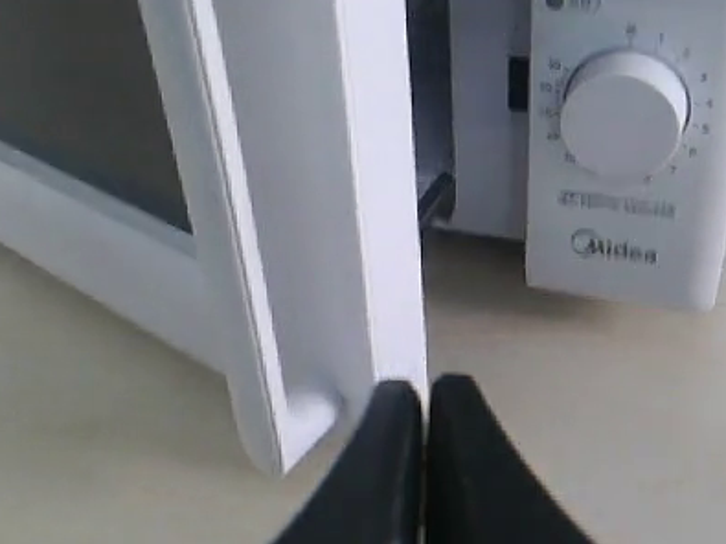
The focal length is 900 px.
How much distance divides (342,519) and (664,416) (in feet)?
0.977

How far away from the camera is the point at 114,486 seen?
1.178 ft

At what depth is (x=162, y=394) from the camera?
0.395m

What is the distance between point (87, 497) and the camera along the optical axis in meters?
0.356

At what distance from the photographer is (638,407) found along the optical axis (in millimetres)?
359

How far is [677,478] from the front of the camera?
33.0cm

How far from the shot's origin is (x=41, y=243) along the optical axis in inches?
16.45

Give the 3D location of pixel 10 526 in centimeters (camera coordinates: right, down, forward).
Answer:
(-12.7, 9.1, 35.0)

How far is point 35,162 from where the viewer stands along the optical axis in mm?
408

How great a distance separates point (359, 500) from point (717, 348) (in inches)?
12.95

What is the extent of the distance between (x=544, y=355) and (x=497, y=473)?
303mm

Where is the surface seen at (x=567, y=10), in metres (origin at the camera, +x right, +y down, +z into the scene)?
(0.072, -0.092, 0.311)

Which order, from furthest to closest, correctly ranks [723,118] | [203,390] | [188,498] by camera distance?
[203,390] → [188,498] → [723,118]

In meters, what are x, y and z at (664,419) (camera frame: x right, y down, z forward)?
(0.118, 0.058, 0.353)

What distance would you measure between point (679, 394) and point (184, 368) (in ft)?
0.685

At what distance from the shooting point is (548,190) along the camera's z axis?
1.180 feet

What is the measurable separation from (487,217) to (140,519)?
0.193 metres

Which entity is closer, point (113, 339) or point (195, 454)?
point (195, 454)

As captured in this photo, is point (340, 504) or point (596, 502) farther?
point (596, 502)

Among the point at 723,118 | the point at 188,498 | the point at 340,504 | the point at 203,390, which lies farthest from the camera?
the point at 203,390

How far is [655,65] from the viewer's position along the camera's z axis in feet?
1.007

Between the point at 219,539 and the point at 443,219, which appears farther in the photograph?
the point at 443,219

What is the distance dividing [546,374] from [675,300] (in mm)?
61
